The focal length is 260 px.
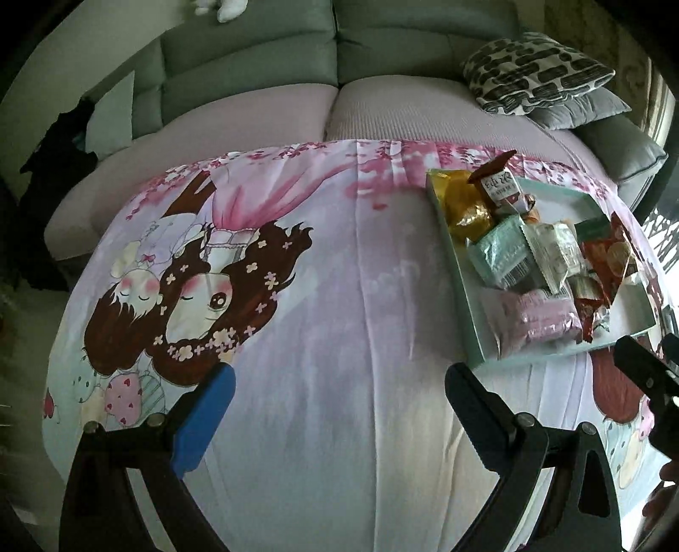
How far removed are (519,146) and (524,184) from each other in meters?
0.20

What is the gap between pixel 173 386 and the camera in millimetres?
196

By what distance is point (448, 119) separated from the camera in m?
0.41

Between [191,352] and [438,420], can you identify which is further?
[191,352]

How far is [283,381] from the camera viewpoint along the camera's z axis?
7.73 inches

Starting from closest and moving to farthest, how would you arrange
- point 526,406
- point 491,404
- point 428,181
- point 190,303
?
point 491,404, point 526,406, point 190,303, point 428,181

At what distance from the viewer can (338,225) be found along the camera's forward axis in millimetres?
275

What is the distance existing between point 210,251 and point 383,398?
24.2cm

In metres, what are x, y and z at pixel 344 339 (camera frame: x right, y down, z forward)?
(0.005, 0.038, 0.210)

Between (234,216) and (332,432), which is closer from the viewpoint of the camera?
(332,432)

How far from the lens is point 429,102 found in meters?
0.45

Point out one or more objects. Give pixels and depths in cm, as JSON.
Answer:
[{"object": "tray", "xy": [456, 263], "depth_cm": 20.2}]

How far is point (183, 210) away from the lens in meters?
0.32

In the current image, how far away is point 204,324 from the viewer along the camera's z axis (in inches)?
9.05

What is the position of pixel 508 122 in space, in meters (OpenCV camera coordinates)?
(0.380, -0.380, 0.397)

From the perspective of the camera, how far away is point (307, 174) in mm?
330

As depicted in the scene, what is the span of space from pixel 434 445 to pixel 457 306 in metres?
0.12

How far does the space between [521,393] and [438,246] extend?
0.16 meters
